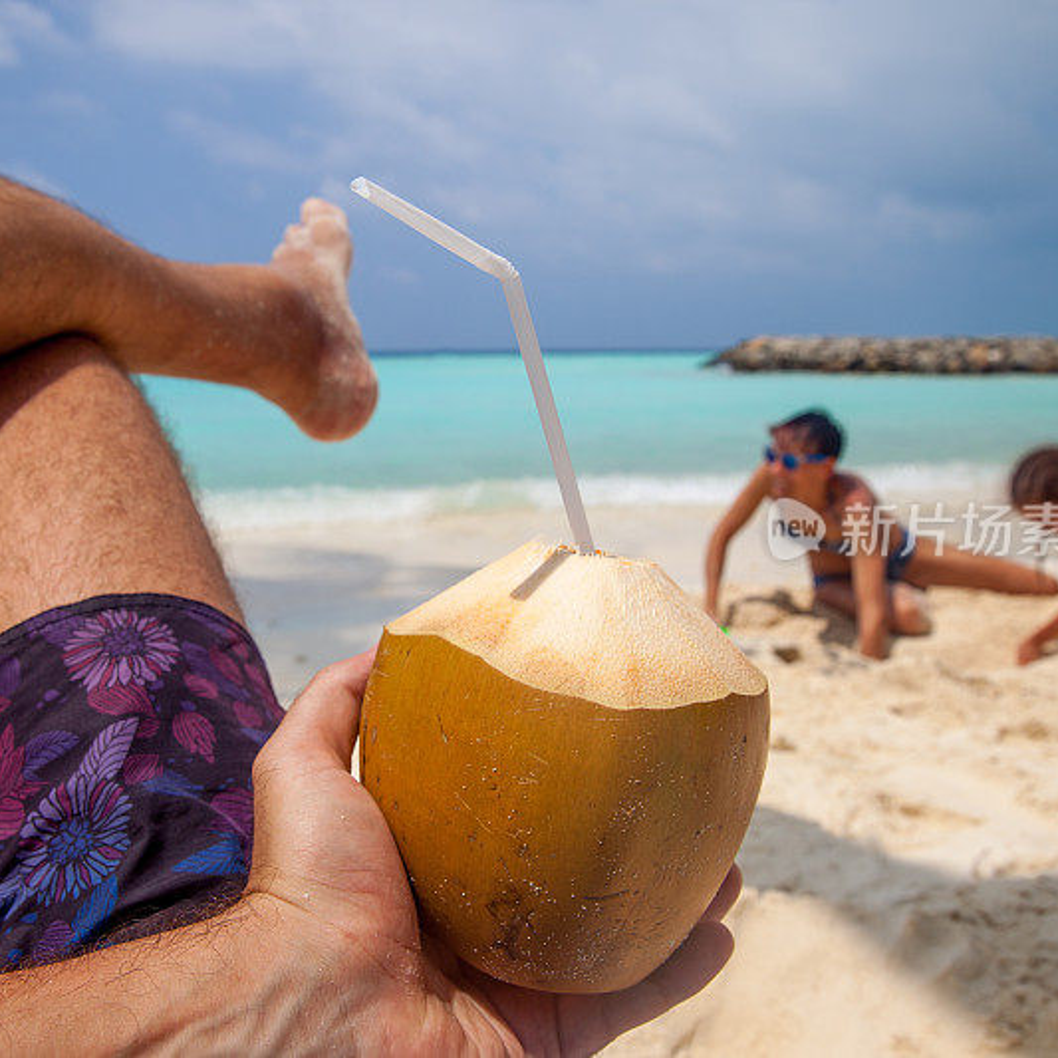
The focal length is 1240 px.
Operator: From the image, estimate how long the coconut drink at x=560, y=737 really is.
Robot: 10.4 inches
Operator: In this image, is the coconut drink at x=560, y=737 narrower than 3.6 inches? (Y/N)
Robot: N
